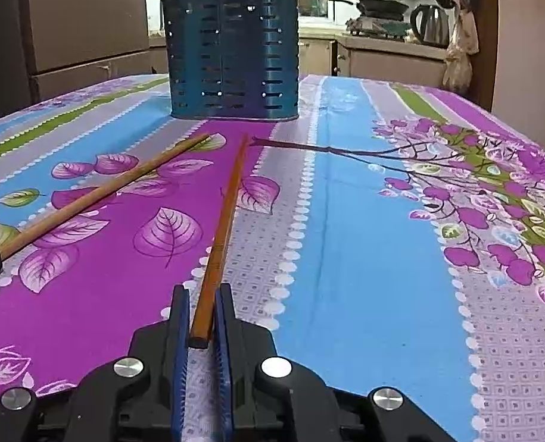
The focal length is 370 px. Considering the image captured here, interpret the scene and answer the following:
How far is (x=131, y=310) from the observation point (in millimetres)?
128

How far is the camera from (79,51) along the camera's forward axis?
2.694 ft

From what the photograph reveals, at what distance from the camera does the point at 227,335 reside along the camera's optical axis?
0.311 ft

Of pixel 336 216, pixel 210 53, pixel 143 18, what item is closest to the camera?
pixel 336 216

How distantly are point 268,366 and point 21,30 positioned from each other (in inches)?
37.76

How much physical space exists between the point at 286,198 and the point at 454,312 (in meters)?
0.118

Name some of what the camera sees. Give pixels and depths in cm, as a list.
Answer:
- darker chopstick (222, 237): 17.3 cm
- blue slotted utensil holder (232, 53): 34.4 cm

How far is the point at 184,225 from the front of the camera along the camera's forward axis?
0.186m

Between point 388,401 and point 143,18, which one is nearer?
point 388,401

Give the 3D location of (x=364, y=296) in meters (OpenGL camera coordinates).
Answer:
(0.038, -0.030, -0.143)

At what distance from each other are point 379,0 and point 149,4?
5.190 ft

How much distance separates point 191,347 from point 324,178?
0.158 m

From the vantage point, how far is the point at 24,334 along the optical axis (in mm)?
108

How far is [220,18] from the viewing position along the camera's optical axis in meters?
0.326

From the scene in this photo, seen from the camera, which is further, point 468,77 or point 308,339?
point 468,77

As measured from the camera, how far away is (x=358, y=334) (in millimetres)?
125

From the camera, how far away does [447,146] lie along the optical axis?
314 mm

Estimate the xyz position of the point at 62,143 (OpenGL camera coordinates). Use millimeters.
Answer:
(-202, 75, -310)
